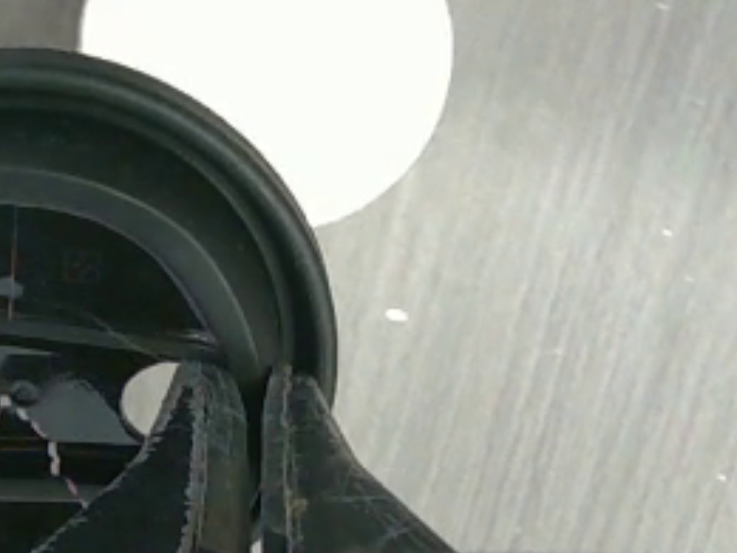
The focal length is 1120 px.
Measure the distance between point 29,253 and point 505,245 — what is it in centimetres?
25.9

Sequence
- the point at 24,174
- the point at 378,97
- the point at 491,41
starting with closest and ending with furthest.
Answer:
the point at 24,174
the point at 378,97
the point at 491,41

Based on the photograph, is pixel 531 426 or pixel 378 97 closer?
pixel 378 97

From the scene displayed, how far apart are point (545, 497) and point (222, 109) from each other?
20.9 cm

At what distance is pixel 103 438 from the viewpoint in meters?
0.151

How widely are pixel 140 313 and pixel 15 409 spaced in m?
0.022

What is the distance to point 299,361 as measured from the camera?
15.8 cm

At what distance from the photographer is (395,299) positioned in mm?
381

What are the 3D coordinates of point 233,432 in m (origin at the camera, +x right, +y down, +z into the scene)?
(-0.014, 0.016, 0.116)

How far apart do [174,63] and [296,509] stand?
0.606ft

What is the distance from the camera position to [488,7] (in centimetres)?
36.5

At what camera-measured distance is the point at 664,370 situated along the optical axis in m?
0.401

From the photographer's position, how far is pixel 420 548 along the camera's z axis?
0.283 ft

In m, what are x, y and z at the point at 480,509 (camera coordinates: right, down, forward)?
(0.039, 0.082, 0.402)

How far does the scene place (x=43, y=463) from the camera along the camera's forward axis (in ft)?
0.493

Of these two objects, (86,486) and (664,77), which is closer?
(86,486)

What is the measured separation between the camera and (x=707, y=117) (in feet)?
1.261

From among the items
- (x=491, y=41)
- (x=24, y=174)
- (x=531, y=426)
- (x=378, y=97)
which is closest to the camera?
(x=24, y=174)

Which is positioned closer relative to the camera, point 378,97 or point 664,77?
point 378,97

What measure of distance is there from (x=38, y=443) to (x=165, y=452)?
0.162ft

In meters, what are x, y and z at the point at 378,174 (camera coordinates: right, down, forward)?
(0.002, -0.025, 0.271)

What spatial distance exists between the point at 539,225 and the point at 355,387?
83 millimetres

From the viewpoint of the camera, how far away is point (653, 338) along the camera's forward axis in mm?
398
